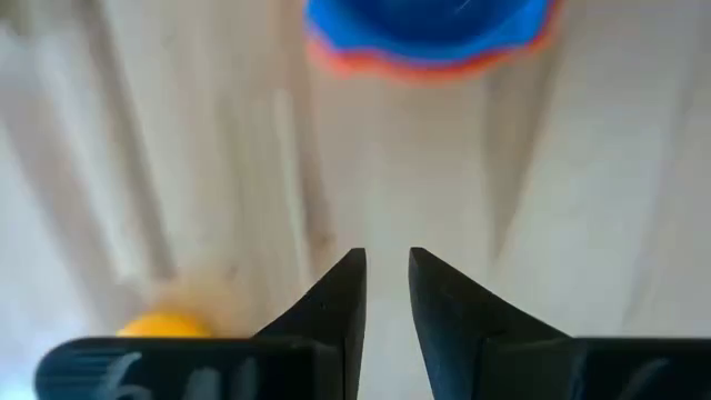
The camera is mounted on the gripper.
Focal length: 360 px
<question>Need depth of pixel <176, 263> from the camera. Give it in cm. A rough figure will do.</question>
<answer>About 23 centimeters from the camera.</answer>
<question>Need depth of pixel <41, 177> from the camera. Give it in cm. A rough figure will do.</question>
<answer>About 22 centimeters from the camera.</answer>
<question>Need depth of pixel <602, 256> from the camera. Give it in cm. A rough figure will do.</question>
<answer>About 19 centimeters from the camera.</answer>
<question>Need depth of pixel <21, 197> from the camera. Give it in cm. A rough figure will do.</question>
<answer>About 22 centimeters from the camera.</answer>
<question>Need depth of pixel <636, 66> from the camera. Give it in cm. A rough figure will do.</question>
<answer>About 15 centimeters from the camera.</answer>
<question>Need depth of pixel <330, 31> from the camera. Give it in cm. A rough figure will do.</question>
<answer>About 11 centimeters from the camera.</answer>
